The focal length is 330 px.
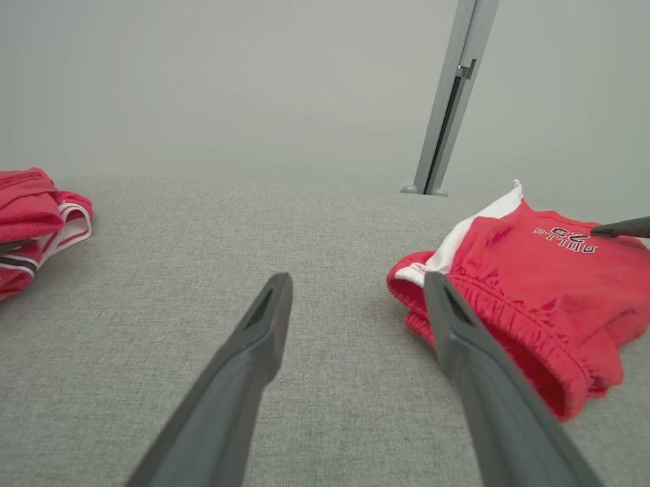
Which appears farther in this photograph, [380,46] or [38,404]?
[380,46]

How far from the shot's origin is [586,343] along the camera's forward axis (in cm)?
15.6

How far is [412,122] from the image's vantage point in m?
0.658

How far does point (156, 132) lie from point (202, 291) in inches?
22.10

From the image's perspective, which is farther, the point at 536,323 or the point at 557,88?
the point at 557,88

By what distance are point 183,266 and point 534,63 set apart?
692 mm

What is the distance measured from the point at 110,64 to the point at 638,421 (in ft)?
2.680

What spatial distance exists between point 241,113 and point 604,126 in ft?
2.454

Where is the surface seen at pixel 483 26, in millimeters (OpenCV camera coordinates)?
(278, -384, 561)

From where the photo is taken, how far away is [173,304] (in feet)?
0.725

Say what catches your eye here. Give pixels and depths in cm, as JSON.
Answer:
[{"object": "grey post", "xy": [450, 101], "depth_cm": 64.5}]

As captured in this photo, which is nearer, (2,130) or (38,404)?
(38,404)

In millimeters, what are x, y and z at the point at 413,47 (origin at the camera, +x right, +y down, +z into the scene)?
(157, -349, 585)

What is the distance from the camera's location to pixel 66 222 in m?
0.272

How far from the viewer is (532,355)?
15.5 centimetres

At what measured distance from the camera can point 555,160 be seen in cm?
68.7

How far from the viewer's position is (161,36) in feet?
1.924

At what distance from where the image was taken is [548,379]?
157mm
